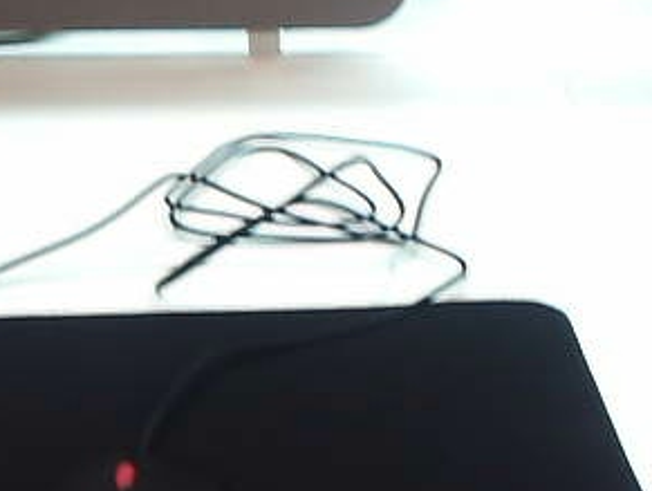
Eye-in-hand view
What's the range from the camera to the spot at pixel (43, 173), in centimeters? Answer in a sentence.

From where the picture was taken, the spot at pixel (43, 173) is about 55.5 cm away.

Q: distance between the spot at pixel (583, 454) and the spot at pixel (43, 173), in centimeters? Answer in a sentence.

The spot at pixel (43, 173) lies at a distance from the spot at pixel (583, 454) of about 33.7 cm.

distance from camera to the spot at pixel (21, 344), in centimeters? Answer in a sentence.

The spot at pixel (21, 344) has a depth from the camera of 40.5 cm.

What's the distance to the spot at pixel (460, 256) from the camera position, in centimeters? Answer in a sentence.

The spot at pixel (460, 256) lies at roughly 46.8 cm from the camera.

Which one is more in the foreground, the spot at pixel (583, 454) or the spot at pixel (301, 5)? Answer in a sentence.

The spot at pixel (583, 454) and the spot at pixel (301, 5) differ in depth, and the closer of them is the spot at pixel (583, 454).

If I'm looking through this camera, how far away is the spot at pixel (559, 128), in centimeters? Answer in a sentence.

Measured from the camera, the spot at pixel (559, 128) is 60.1 cm away.

